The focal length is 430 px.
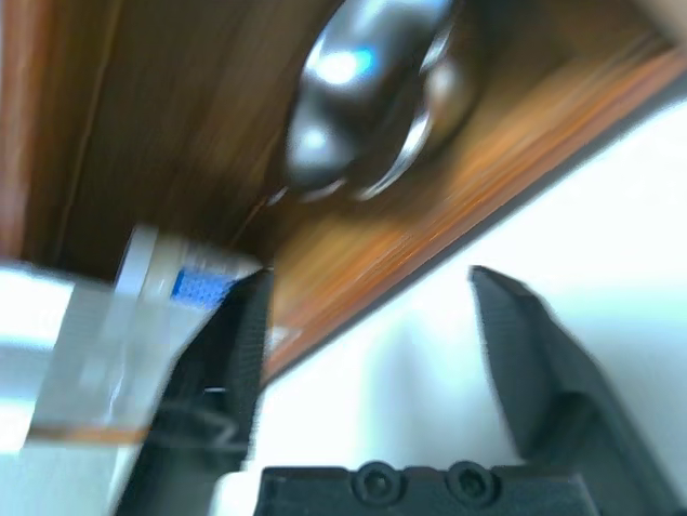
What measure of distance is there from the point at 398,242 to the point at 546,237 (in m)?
0.07

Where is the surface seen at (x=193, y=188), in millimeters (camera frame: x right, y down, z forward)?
(-104, -48, 294)

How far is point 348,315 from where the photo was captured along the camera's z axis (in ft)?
0.74

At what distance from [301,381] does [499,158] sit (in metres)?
0.18

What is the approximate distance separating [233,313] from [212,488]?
3.2cm

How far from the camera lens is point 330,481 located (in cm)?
6.4

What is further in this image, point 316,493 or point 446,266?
point 446,266

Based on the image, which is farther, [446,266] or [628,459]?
[446,266]

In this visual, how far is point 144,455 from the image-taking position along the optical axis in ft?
0.21

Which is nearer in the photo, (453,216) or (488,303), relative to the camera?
(488,303)

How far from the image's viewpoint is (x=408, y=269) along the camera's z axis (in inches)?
7.61

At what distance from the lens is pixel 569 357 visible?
0.08 m

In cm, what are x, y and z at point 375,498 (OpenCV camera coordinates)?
(0.5, 3.6, 6.4)

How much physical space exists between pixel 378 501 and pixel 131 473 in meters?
0.04

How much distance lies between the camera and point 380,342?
208mm

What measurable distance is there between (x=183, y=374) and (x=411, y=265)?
0.13 metres

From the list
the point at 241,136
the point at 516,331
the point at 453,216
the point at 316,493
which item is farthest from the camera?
the point at 241,136

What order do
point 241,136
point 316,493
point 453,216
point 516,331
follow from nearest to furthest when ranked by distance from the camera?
1. point 316,493
2. point 516,331
3. point 453,216
4. point 241,136

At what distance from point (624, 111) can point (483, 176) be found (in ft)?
0.16

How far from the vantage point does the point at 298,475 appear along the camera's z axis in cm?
6.5

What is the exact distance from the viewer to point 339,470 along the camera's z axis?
0.07m

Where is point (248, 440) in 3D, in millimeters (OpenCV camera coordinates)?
(-18, 34, 79)

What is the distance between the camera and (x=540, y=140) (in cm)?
14.9
